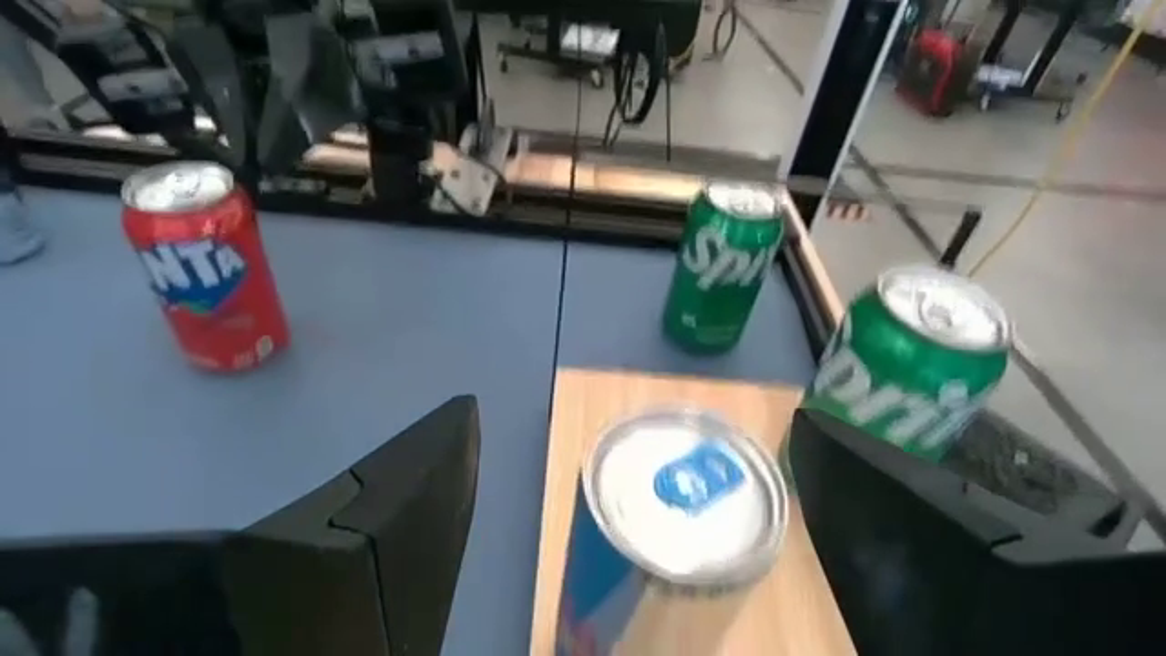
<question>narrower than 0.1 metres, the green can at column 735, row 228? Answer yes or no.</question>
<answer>Yes</answer>
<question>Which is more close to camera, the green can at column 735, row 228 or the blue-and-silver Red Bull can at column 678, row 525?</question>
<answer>blue-and-silver Red Bull can</answer>
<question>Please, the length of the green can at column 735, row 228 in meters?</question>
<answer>0.123</answer>
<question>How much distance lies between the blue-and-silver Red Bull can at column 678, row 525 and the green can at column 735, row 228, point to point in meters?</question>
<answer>0.273</answer>
